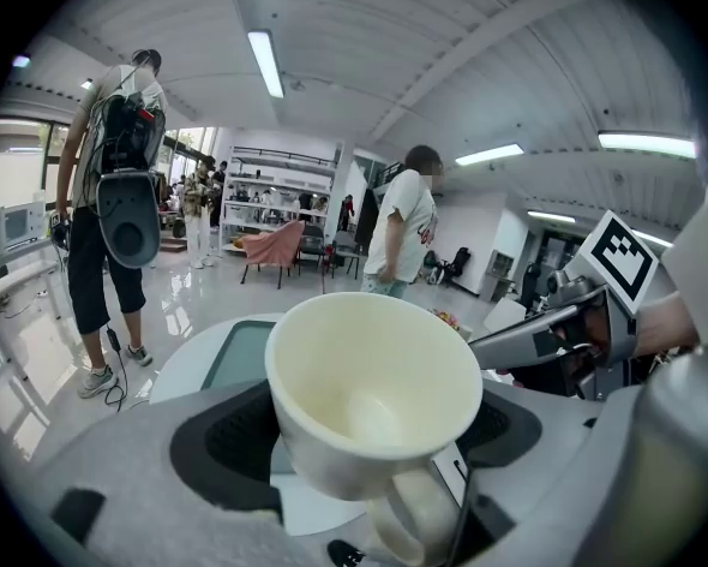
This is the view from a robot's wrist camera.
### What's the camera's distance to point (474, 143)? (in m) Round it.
2.23

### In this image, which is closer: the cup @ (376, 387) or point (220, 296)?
cup @ (376, 387)

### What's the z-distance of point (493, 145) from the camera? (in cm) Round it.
204

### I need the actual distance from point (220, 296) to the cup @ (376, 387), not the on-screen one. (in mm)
2168

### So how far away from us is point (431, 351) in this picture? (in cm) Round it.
10

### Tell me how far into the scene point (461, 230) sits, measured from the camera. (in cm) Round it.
441

